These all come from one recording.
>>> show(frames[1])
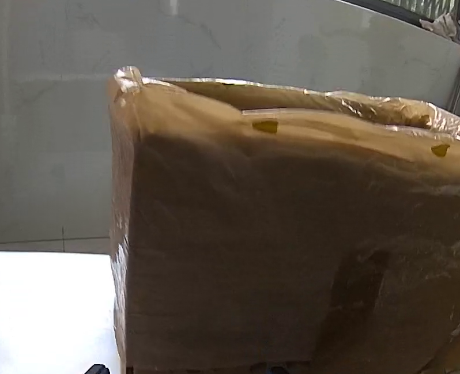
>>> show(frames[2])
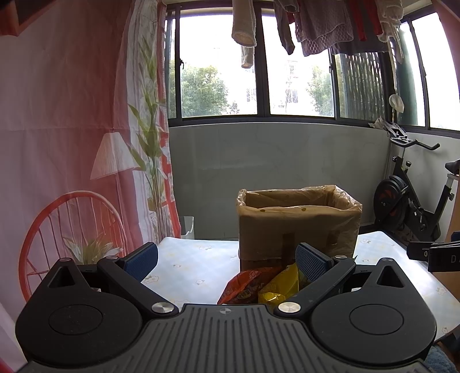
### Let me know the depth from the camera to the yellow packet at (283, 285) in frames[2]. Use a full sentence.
The camera depth at the yellow packet at (283, 285) in frames[2] is 14.4 inches.

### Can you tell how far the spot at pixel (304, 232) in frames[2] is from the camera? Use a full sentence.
Looking through the camera, the spot at pixel (304, 232) in frames[2] is about 18.2 inches away.

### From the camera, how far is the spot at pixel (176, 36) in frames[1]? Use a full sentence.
The camera depth at the spot at pixel (176, 36) in frames[1] is 55.1 inches.

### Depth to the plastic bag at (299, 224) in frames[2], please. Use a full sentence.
The plastic bag at (299, 224) in frames[2] is at a depth of 18.0 inches.

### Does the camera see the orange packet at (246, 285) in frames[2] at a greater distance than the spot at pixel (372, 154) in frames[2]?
No

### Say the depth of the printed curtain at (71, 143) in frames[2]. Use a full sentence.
From where the picture was taken, the printed curtain at (71, 143) in frames[2] is about 14.9 inches away.

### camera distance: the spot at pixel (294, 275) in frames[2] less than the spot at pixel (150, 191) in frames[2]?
Yes

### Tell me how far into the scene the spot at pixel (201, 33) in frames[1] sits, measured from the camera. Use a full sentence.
In camera coordinates, the spot at pixel (201, 33) in frames[1] has a depth of 56.1 inches.

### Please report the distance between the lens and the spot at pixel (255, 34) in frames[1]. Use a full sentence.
The depth of the spot at pixel (255, 34) in frames[1] is 58.9 inches.

